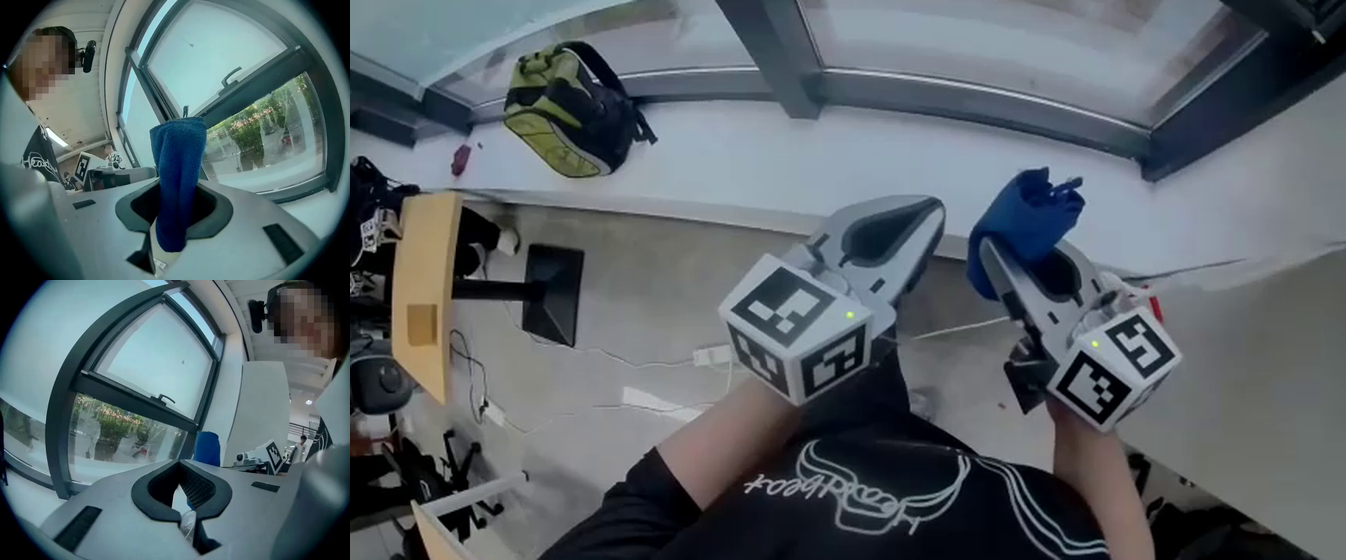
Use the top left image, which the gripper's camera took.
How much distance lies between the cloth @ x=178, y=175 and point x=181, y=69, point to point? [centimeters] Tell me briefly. The actual distance between the cloth @ x=178, y=175 and point x=181, y=69 is close to 65.8 cm.
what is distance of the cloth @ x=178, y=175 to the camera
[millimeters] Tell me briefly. The cloth @ x=178, y=175 has a depth from the camera of 72 mm.
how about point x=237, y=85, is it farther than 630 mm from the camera no
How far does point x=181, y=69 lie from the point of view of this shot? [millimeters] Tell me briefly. The distance between the lens and point x=181, y=69 is 476 mm.
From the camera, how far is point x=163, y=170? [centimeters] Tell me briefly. Point x=163, y=170 sits 7.6 cm from the camera.
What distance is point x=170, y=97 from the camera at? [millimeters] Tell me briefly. Point x=170, y=97 is at a depth of 610 mm.
